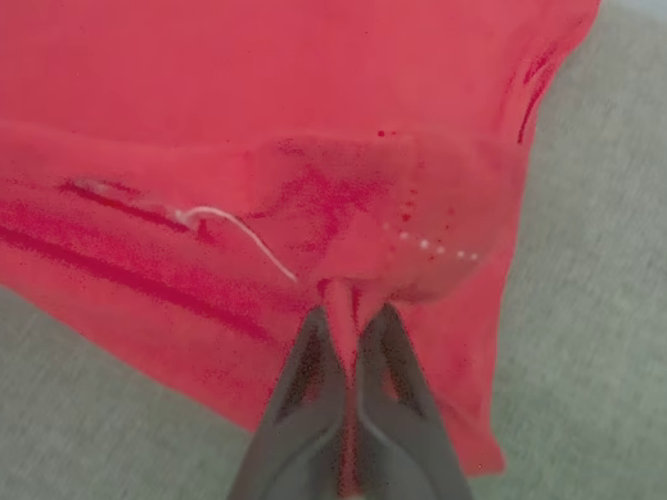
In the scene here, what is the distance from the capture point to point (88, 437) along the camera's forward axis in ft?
0.507

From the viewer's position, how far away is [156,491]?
0.150 metres

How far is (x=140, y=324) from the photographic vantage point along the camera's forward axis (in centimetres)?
15.3

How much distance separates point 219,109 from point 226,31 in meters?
0.032

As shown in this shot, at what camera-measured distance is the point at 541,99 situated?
0.197 metres

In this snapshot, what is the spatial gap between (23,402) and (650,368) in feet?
0.530

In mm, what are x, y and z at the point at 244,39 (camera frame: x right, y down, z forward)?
(-28, -65, 192)

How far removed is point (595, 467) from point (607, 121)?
0.359 feet

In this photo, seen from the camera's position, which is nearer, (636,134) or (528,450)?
(528,450)

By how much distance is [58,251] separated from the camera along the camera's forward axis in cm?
15.7

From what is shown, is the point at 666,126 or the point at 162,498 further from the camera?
the point at 666,126

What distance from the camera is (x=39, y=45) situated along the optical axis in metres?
0.186

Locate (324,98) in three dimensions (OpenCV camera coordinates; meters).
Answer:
(-0.003, -0.044, 0.182)

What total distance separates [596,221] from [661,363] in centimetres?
4.3

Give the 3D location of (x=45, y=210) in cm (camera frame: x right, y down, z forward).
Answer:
(-7.2, -1.0, 15.6)

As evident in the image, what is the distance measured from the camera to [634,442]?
16.0 cm

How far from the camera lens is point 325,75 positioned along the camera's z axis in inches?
7.33

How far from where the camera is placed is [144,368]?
15.8 cm

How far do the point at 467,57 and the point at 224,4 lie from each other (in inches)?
3.11

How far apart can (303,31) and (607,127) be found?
0.103 m

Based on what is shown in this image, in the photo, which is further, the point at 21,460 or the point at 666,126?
the point at 666,126
